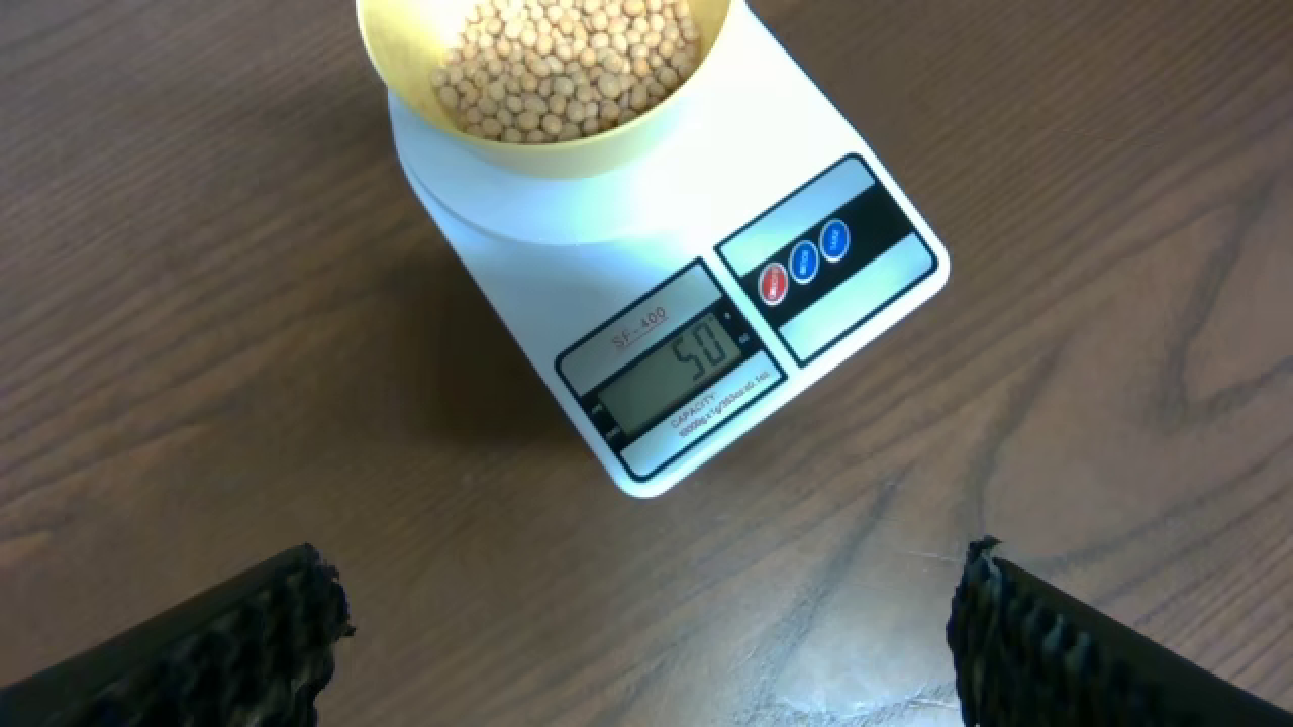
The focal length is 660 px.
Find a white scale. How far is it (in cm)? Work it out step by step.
Location: (689, 275)
Endpoints: (499, 315), (815, 87)
Apparent size = √((815 - 499)² + (315 - 87)²) = 390 px
Physical size ≈ 15.1 cm
Distance from the camera = focal length × physical size / apparent size = 660 × 15.1 / 390 = 25.6 cm
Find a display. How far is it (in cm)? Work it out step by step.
Location: (698, 354)
Endpoints: (613, 414), (726, 333)
Apparent size = √((726 - 613)² + (414 - 333)²) = 139 px
Physical size ≈ 5.1 cm
Distance from the camera = focal length × physical size / apparent size = 660 × 5.1 / 139 = 24.2 cm
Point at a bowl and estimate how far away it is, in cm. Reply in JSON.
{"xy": [411, 29], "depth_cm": 21.3}
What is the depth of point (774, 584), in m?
0.240
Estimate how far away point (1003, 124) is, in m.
0.272
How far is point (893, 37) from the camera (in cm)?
28.2
